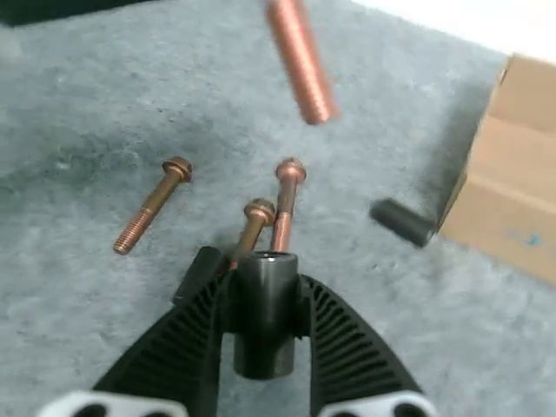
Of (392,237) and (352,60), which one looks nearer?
(392,237)

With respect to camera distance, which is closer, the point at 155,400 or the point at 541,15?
the point at 155,400

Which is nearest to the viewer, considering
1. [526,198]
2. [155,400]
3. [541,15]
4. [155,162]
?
[155,400]

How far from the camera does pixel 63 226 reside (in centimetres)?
23.9

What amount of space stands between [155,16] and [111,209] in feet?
0.898

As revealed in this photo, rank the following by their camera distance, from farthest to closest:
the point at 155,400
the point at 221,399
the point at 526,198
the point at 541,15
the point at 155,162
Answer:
the point at 541,15 → the point at 155,162 → the point at 526,198 → the point at 221,399 → the point at 155,400

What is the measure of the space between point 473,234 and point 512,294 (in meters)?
0.038

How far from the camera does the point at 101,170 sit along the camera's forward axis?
0.884 feet

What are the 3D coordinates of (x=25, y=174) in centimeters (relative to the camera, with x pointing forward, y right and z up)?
(26.5, -17.7, 2.3)

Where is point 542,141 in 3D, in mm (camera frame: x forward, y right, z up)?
(306, 198, 53)

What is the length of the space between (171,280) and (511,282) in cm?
19.3

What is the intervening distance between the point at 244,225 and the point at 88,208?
0.100 metres

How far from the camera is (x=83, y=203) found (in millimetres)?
251

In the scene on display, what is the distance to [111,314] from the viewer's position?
20.5cm

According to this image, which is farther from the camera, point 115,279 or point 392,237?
point 392,237

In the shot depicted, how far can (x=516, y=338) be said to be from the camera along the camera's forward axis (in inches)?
8.02

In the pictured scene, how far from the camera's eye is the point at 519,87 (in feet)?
0.992

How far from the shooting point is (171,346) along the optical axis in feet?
0.288

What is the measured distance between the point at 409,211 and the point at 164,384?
19.3cm

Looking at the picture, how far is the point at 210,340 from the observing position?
0.093 metres

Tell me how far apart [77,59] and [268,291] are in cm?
35.7

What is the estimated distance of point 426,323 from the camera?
0.207 meters

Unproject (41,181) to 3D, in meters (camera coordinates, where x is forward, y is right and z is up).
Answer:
(0.262, -0.164, 0.018)
